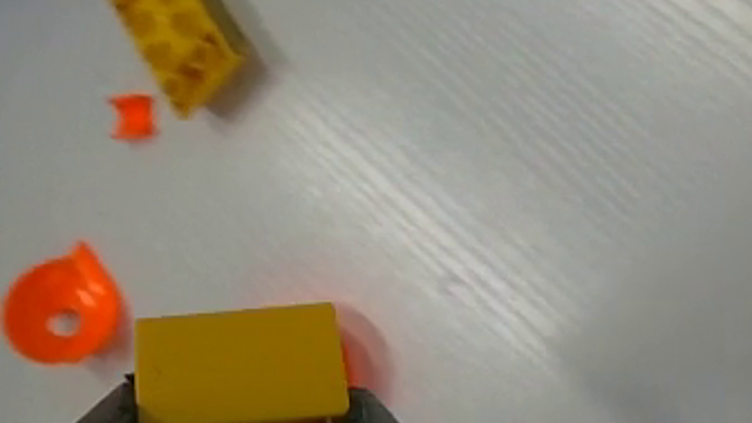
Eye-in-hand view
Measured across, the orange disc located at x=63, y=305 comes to 4.8 cm.
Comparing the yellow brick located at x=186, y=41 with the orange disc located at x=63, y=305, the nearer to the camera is the yellow brick.
